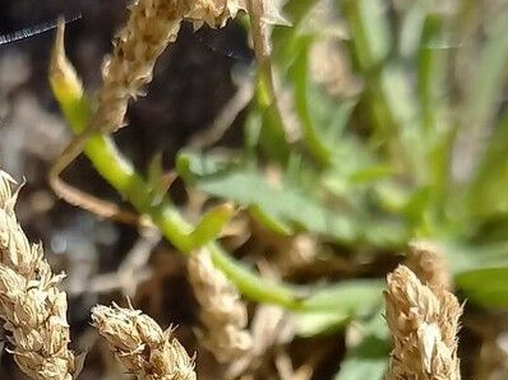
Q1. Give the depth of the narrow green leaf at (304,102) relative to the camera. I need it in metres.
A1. Roughly 0.161 metres.

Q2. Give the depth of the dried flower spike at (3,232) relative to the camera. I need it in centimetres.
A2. About 12.5 centimetres.

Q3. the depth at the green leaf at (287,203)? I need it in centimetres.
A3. It's about 15.9 centimetres away.

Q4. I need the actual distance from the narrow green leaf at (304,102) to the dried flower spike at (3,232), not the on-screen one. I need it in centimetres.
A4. Close to 4.6 centimetres.

